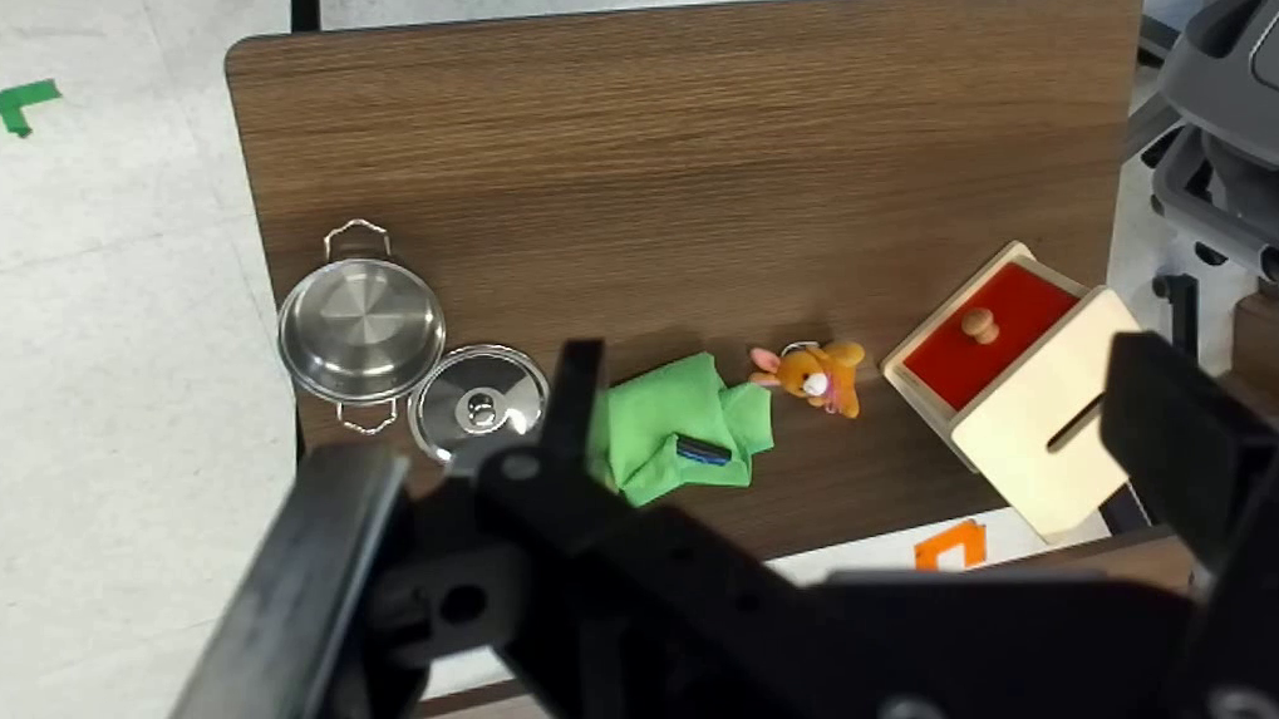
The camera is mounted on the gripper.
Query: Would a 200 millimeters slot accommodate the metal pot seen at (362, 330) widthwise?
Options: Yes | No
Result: Yes
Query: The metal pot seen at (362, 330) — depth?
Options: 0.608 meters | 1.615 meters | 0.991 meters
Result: 0.608 meters
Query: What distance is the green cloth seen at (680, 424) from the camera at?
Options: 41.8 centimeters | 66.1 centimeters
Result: 66.1 centimeters
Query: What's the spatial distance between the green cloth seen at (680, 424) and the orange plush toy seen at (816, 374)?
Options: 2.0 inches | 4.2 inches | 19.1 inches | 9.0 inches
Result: 4.2 inches
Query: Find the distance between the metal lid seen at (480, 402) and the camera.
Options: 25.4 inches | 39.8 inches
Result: 25.4 inches
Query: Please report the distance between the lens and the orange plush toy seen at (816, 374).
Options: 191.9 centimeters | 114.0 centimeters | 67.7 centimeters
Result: 67.7 centimeters
